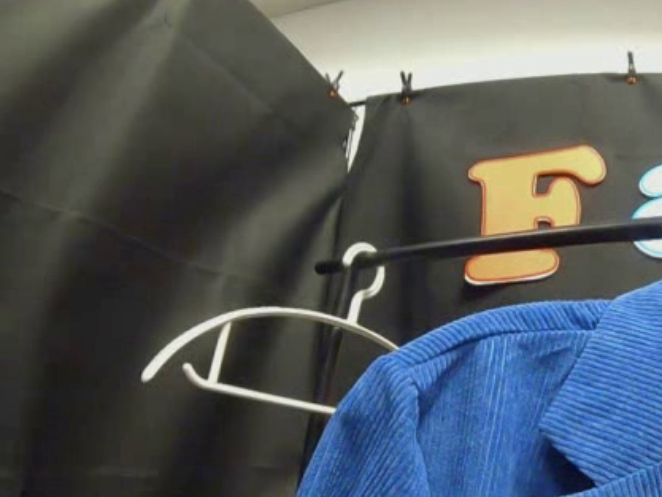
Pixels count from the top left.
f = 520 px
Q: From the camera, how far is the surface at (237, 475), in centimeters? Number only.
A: 79.1
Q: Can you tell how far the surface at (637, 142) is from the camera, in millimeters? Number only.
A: 837
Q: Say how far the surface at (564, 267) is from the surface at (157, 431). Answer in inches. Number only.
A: 28.9
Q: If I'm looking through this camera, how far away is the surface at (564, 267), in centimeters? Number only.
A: 81.1
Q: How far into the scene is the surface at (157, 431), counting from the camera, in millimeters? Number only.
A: 689
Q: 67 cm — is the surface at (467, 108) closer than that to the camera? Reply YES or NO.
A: NO
